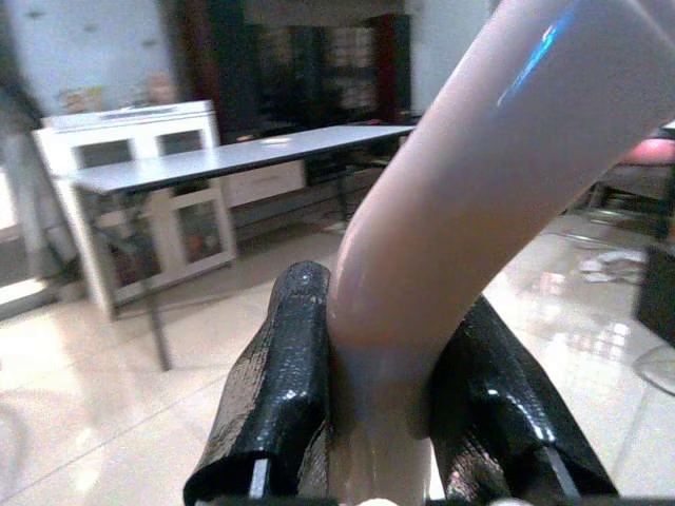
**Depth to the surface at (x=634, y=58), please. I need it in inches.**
Looks like 2.7 in.

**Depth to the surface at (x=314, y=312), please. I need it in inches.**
Looks like 2.9 in.

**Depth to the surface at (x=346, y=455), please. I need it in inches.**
Looks like 2.9 in.

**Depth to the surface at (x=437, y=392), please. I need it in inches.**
Looks like 2.7 in.

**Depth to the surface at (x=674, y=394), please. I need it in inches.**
Looks like 44.3 in.

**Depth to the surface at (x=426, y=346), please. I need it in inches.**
Looks like 2.5 in.

